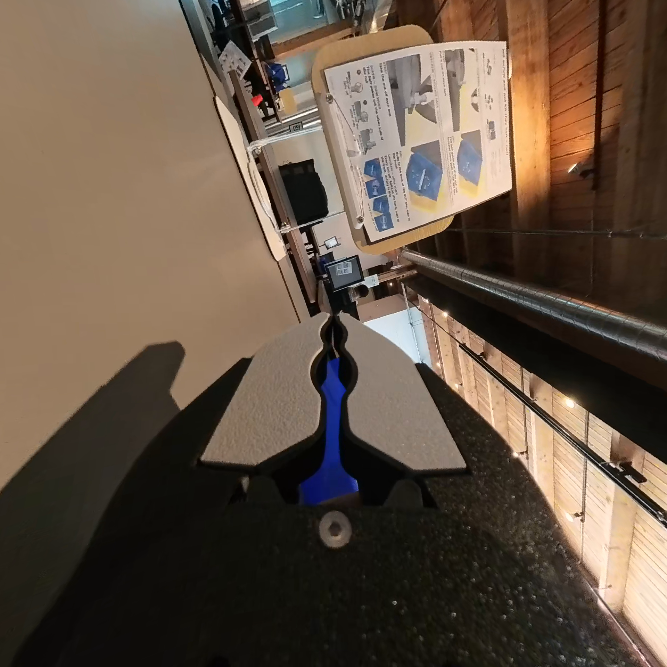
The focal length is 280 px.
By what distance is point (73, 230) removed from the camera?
10.0cm

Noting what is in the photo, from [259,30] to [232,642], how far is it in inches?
178.58

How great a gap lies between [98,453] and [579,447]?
449.0 centimetres

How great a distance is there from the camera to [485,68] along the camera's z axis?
0.555 m

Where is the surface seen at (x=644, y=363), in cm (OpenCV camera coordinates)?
(233.6, 22.8, 210.3)

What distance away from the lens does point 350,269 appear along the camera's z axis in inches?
98.20

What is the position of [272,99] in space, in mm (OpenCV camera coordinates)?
(-1006, -3875, 4642)

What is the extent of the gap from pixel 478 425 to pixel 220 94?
0.565 m

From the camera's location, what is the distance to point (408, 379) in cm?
8.6

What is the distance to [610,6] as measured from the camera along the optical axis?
211.0 centimetres

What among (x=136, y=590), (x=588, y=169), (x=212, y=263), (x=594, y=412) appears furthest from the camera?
(x=588, y=169)

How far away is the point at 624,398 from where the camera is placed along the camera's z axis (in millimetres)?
2025

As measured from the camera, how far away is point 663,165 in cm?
192.7

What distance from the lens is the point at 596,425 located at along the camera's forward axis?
135.70 inches

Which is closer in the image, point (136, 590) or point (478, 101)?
point (136, 590)

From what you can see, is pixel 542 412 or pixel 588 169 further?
pixel 542 412

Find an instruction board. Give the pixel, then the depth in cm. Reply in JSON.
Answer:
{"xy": [415, 137], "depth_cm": 51.9}

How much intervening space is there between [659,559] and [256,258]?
5343 millimetres
